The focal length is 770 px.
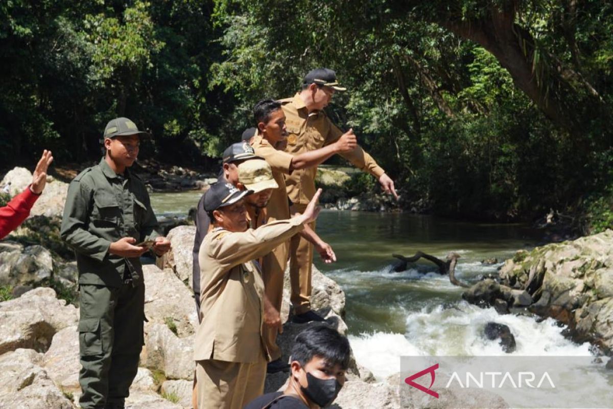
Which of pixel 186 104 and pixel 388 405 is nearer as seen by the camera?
pixel 388 405

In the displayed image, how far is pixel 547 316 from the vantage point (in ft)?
35.4

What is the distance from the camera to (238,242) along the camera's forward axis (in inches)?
134

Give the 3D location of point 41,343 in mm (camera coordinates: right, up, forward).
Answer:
(-2181, -1144, 6332)

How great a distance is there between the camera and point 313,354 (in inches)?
102

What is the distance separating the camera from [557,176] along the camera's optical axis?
17828mm

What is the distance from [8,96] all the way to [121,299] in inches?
937

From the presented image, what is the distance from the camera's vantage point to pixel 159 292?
20.9 feet

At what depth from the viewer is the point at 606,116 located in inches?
599

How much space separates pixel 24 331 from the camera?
6.16 meters

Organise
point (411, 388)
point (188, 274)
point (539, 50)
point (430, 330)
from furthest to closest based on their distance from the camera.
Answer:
1. point (539, 50)
2. point (430, 330)
3. point (188, 274)
4. point (411, 388)

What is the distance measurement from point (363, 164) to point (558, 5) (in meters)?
11.0

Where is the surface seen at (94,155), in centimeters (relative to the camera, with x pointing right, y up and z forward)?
(-915, 213, 3331)

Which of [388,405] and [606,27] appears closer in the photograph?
[388,405]

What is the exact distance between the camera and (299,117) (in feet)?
17.5

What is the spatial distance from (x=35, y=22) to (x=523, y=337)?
18.0 metres

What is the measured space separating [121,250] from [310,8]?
12819mm

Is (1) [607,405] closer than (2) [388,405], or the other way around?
(2) [388,405]

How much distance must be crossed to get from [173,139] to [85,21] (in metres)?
9.76

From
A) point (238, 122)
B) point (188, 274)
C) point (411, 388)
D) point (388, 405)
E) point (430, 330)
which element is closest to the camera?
point (388, 405)

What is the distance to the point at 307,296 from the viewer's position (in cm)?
544

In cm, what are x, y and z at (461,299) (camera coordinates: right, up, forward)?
(232, -143, 1159)

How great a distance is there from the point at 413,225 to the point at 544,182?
3.76 metres
